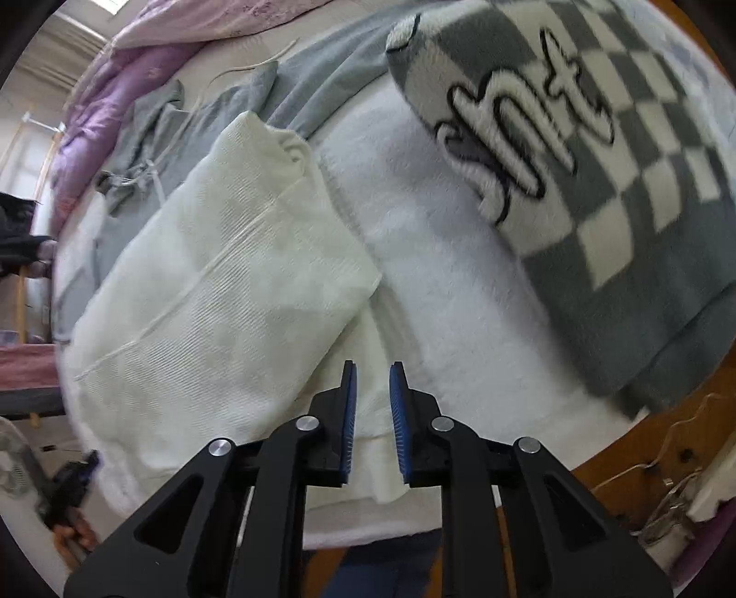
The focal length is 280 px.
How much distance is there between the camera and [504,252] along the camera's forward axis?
225mm

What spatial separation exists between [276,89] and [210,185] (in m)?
0.228

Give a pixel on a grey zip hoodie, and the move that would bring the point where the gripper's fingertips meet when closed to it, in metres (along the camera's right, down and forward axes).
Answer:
[184,138], offset (-0.308, -0.306, 0.215)

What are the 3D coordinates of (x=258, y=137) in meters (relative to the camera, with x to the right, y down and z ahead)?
(-0.090, -0.135, 0.195)

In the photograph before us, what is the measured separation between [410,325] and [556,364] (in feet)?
0.450

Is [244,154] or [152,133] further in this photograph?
[152,133]

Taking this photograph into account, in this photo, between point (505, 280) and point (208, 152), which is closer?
point (505, 280)

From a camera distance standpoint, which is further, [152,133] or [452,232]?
[152,133]

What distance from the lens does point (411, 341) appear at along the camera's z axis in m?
0.240

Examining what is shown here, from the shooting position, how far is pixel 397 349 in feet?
0.797

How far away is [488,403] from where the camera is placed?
0.708 ft

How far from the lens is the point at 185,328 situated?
218mm

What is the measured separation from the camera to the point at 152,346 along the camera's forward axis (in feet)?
0.715

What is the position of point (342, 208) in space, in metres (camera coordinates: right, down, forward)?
(-0.024, -0.092, 0.276)

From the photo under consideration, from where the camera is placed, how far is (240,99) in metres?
0.318

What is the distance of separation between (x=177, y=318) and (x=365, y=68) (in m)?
0.357

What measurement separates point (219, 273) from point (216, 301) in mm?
24

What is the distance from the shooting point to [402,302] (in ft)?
0.811

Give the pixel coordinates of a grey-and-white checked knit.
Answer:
(598,184)
